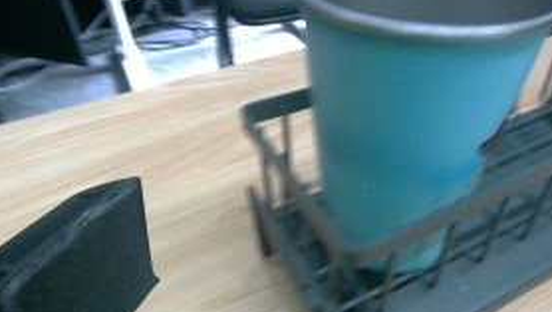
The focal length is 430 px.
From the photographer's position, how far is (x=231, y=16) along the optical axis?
109.9cm

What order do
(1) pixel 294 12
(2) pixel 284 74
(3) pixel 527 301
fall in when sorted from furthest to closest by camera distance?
(1) pixel 294 12 → (2) pixel 284 74 → (3) pixel 527 301

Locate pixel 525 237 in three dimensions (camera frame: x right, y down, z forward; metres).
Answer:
(0.136, 0.044, 0.220)

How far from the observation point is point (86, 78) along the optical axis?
1789 mm

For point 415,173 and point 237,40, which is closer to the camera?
point 415,173

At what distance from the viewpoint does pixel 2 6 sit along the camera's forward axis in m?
1.560

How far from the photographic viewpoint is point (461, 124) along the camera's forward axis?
12.3 cm

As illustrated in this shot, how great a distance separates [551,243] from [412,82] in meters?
0.172

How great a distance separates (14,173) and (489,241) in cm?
32.2

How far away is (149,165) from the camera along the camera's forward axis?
0.328 metres

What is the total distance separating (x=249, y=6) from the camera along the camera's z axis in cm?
106.2

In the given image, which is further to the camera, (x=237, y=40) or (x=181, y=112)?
(x=237, y=40)

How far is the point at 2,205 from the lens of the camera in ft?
1.002

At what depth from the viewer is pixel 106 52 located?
195.1 centimetres

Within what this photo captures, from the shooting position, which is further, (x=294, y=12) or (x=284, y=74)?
(x=294, y=12)

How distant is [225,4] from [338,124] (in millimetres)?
1040

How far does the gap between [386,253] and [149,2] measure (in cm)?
214.6

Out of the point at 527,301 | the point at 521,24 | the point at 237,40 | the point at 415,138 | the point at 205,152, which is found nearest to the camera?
the point at 521,24

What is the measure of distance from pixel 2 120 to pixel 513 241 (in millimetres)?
1732

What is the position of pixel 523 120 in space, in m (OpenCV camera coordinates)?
(0.161, -0.024, 0.267)

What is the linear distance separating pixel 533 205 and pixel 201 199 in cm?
20.6

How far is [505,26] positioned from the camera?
102mm

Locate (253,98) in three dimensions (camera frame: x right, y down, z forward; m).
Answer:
(-0.019, -0.051, 0.392)
